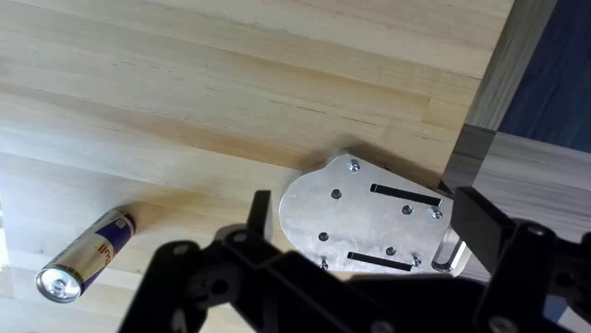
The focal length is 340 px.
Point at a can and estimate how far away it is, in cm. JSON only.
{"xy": [64, 279], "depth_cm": 38.4}
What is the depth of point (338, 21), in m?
0.399
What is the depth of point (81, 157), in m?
0.473
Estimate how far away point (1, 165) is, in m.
0.482
